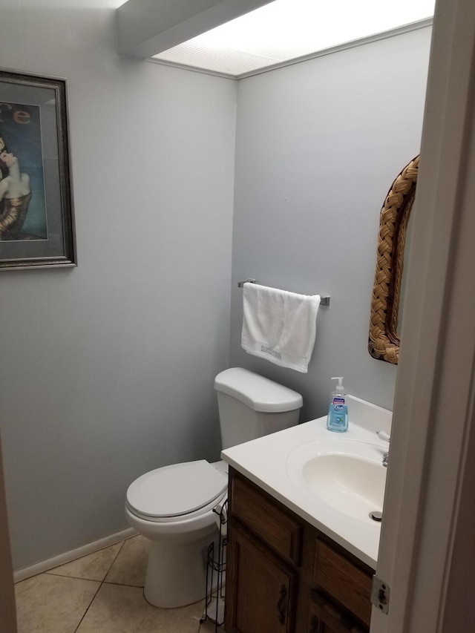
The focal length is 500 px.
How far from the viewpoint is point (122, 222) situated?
6.90 ft

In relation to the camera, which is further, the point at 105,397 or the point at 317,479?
the point at 105,397

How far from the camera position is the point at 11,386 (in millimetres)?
1972

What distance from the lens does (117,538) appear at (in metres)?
2.38

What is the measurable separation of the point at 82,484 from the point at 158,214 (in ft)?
4.09

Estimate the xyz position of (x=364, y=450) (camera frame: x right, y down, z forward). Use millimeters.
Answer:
(432, 459, 1714)

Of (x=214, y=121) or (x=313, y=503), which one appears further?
(x=214, y=121)

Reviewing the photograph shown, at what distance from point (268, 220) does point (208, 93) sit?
620 mm

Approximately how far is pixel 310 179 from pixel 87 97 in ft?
3.01

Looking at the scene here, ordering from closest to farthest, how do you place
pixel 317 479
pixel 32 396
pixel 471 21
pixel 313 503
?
pixel 471 21 → pixel 313 503 → pixel 317 479 → pixel 32 396

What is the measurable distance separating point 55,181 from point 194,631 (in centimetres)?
179

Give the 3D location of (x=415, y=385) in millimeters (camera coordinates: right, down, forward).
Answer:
(259, 101, 731)

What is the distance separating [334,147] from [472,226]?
1.35 metres

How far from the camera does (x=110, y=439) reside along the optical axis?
228 cm

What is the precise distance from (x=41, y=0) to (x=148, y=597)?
2297mm

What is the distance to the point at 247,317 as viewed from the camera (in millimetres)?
2270

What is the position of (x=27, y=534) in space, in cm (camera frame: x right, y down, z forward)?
(-89, 92, 212)

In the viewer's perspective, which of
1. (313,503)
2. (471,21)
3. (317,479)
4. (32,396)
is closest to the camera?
(471,21)

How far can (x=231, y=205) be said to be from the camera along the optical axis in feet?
7.91

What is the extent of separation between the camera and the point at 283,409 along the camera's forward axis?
2.01 metres

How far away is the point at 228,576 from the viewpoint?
174cm

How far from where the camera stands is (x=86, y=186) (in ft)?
6.52
